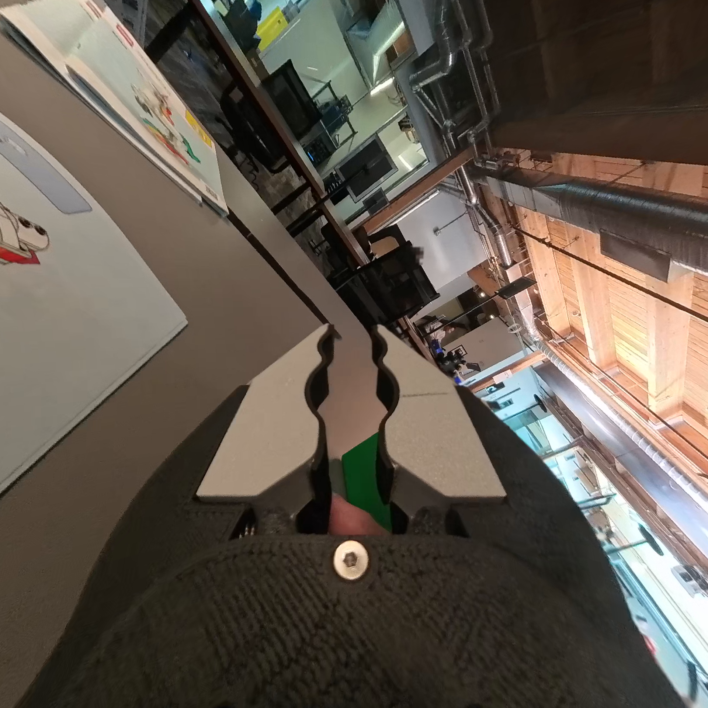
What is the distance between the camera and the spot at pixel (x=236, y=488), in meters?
It's 0.07 meters away.
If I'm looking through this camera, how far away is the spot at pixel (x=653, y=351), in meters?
The camera is 3.80 meters from the spot at pixel (x=653, y=351).
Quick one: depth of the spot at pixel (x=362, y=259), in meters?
I'd estimate 2.22 meters.
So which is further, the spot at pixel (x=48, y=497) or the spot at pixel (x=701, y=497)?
The spot at pixel (x=701, y=497) is the more distant one.
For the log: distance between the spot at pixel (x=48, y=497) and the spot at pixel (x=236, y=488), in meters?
About 0.06 meters, straight-line.
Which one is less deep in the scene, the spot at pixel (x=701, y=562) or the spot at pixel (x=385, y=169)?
It looks like the spot at pixel (x=385, y=169) is nearer.
